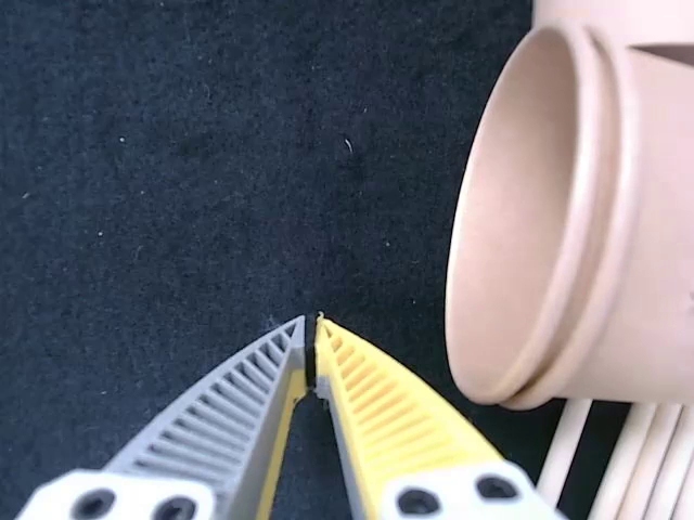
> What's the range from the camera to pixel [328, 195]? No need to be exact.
139 millimeters.
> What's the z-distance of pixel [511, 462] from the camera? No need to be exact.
130 millimeters.
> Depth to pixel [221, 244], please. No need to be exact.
138 millimeters.
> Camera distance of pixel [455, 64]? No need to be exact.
142 millimeters.
